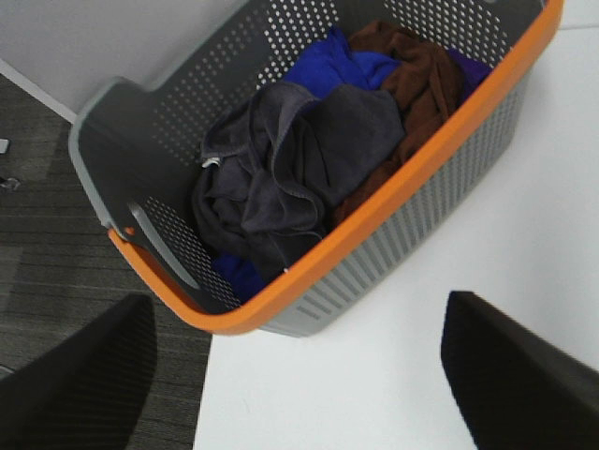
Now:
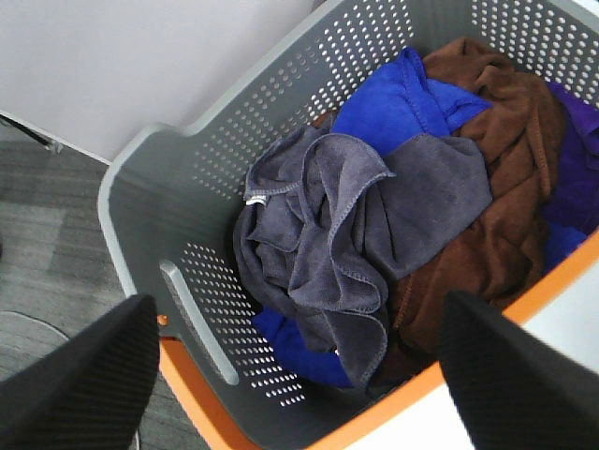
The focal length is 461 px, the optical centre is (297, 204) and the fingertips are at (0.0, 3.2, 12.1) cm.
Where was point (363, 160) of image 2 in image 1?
[296, 98]
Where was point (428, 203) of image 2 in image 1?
[353, 138]
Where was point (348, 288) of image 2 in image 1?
[290, 206]
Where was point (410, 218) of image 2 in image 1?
[339, 152]
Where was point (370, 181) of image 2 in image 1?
[301, 106]
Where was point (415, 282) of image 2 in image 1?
[347, 207]
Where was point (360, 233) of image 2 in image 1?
[300, 169]
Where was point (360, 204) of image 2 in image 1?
[298, 142]
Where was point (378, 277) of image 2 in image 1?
[315, 197]
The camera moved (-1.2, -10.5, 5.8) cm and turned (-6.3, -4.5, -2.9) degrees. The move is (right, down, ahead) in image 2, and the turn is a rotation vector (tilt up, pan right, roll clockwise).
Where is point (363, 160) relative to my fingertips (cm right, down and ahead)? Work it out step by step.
In image 1: (296, 98)
Lens distortion: small
Corrected for the turn = (296, 98) rotated by (6.3, 4.5, 2.9) degrees = (340, 44)
Disparity in y = 44 - 160 = -116 px
Pixels from centre = 44 - 204 = -160 px
Depth = (focal length × move down - pixels from centre × move ahead) / disparity = (461 × (-10.5) - (-160) × 5.8) / (-116) = (-4840.5 - (-928)) / (-116) = -3912.5 / (-116) = 33.7 cm
Right of the camera = (x - centre x) × depth / focal length = (363 - 297) × 33.7 / 461 = 4.8 cm
Down from the camera = (y - centre y) × depth / focal length = (160 - 204) × 33.7 / 461 = -3.2 cm
From the fingertips = (right, down, depth) - fingertips = (4.8, -3.2, 33.7) - (0.0, 3.2, 12.1) = (4.8, -6.4, 21.6) cm
Would closing now pinch that exact spot? no
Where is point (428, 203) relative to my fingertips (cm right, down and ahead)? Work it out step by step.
In image 1: (353, 138)
Lens distortion: small
Corrected for the turn = (353, 138) rotated by (6.3, 4.5, 2.9) degrees = (397, 88)
Disparity in y = 88 - 203 = -115 px
Pixels from centre = 88 - 204 = -116 px
Depth = (focal length × move down - pixels from centre × move ahead) / disparity = (461 × (-10.5) - (-116) × 5.8) / (-115) = (-4840.5 - (-672.8)) / (-115) = -4167.7 / (-115) = 36.2 cm
Right of the camera = (x - centre x) × depth / focal length = (428 - 297) × 36.2 / 461 = 10.3 cm
Down from the camera = (y - centre y) × depth / focal length = (203 - 204) × 36.2 / 461 = -0.1 cm
From the fingertips = (right, down, depth) - fingertips = (10.3, -0.1, 36.2) - (0.0, 3.2, 12.1) = (10.3, -3.3, 24.1) cm
Would closing now pinch that exact spot? no
